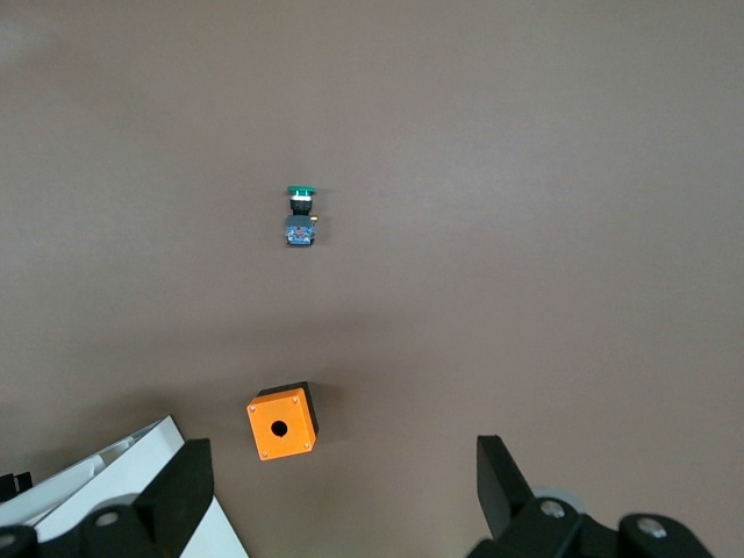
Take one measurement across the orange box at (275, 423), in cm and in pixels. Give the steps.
Real size ~ 8.5 cm
Endpoints: (251, 428), (314, 415)
Size in the image = sqrt((314 - 251)**2 + (428 - 415)**2) = 64 px
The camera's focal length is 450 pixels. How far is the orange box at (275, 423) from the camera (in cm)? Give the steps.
Depth = focal length * real size / size in the image = 450 * 8.5 / 64 = 59.8 cm
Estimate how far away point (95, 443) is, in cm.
68.0
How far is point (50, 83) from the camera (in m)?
0.63
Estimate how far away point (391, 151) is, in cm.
61.7
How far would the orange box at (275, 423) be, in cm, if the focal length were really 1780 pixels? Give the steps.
Depth = focal length * real size / size in the image = 1780 * 8.5 / 64 = 236.4 cm
